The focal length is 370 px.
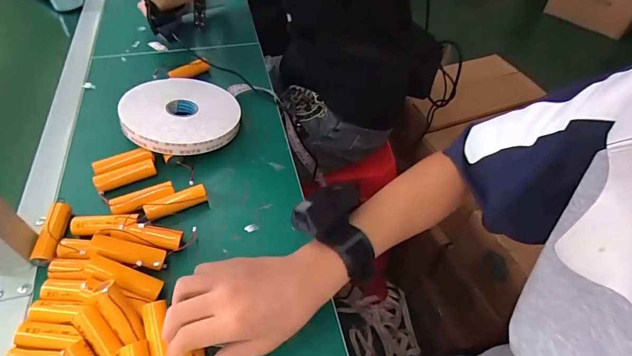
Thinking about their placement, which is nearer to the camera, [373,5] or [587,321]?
[587,321]

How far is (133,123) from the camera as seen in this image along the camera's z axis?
47.3 cm

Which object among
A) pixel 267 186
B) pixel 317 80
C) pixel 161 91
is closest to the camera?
pixel 267 186

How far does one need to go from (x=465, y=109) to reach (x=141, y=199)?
0.804 m

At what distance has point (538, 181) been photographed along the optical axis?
1.040 feet

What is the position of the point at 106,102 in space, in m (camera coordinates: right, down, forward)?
(-0.341, -0.123, 0.607)

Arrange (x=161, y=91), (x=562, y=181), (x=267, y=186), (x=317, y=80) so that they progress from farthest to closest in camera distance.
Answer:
(x=317, y=80) → (x=161, y=91) → (x=267, y=186) → (x=562, y=181)

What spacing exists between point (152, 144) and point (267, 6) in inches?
33.29

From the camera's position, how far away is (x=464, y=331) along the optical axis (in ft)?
2.953

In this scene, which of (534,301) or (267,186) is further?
(267,186)

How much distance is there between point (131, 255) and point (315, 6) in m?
0.601

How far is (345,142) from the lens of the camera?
688mm

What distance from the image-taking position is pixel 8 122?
1766 mm

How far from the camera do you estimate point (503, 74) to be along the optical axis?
1.044 meters

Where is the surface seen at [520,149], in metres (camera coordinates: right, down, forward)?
(0.179, -0.025, 0.326)

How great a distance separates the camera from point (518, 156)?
32.4 centimetres

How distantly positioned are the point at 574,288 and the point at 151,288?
0.386m

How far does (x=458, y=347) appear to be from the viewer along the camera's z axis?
0.931 m

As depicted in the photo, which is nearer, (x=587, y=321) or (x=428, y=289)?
(x=587, y=321)

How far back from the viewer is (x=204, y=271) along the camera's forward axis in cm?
33.4

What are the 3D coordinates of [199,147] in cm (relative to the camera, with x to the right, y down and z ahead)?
(-15.1, -3.9, 48.5)

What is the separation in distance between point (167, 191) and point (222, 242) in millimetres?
93

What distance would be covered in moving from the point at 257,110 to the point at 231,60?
19.9 cm
